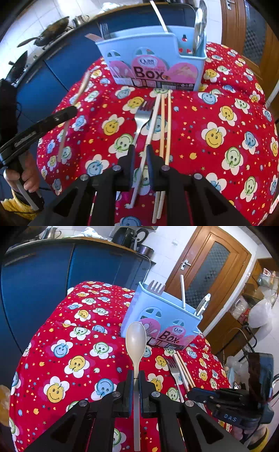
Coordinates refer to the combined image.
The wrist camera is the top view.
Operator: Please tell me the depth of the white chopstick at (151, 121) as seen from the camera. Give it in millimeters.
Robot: 150 mm
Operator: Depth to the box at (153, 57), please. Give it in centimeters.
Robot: 14.0 cm
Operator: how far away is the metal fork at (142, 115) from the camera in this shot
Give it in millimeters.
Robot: 161 mm
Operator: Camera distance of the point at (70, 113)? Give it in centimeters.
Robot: 13.9 cm
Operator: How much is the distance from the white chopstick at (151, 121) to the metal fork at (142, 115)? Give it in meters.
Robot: 0.020 m
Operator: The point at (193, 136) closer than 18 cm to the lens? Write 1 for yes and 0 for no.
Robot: 1
